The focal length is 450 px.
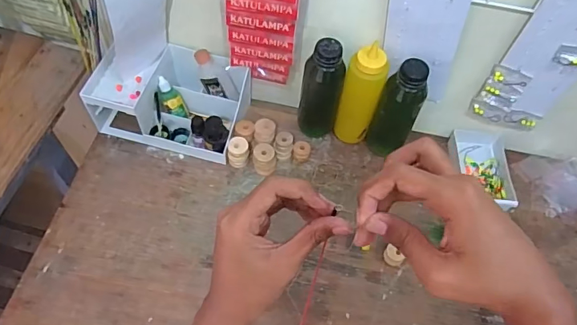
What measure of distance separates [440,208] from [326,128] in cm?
50.8

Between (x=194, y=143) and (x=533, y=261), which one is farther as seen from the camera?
(x=194, y=143)

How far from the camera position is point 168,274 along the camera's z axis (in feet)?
2.154

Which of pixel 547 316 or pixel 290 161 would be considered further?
pixel 290 161

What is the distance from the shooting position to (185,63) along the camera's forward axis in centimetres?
78.6

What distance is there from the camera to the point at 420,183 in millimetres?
280

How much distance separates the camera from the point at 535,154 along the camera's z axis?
78.9 cm

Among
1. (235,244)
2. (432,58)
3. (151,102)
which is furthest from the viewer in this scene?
(151,102)

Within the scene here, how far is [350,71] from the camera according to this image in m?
0.671

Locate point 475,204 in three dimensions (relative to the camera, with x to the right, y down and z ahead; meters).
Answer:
(0.111, 0.025, 0.270)

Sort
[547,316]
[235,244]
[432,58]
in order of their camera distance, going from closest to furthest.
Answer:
[547,316], [235,244], [432,58]

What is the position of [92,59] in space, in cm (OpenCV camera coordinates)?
(-31.0, -16.2, 71.7)

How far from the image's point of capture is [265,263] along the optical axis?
33.5 cm

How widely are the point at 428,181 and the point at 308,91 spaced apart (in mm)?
457

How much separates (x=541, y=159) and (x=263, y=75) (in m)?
0.500

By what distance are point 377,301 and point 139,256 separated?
0.352m

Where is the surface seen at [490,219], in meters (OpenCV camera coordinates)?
(0.120, 0.034, 0.271)

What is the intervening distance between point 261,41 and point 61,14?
0.301m

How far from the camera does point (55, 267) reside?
0.647m

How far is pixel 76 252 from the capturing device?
659mm

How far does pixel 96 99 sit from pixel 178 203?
0.680ft

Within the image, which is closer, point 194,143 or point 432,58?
point 432,58

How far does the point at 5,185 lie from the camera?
0.632 m
